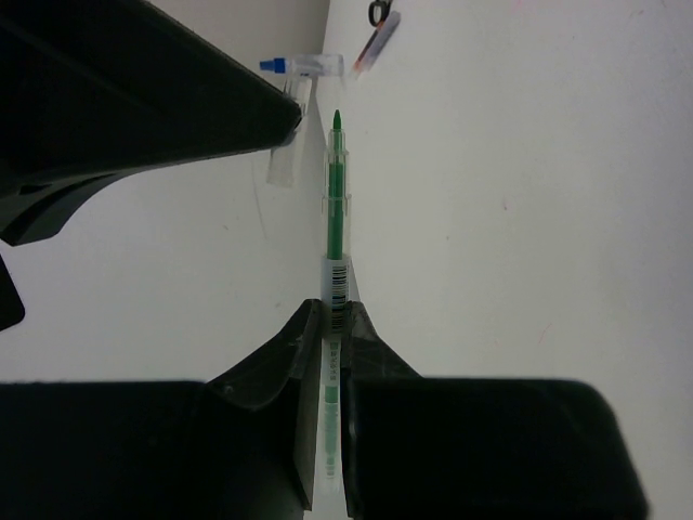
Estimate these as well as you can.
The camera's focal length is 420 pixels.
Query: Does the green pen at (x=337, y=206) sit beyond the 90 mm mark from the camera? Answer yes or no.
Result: Yes
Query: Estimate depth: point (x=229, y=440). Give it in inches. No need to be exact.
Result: ~2 in
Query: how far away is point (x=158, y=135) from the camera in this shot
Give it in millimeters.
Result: ~119 mm
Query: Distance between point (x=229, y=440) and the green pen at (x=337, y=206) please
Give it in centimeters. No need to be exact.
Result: ~9 cm
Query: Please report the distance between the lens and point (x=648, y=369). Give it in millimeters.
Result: ~204 mm
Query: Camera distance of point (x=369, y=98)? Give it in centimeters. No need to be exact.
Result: ~55 cm
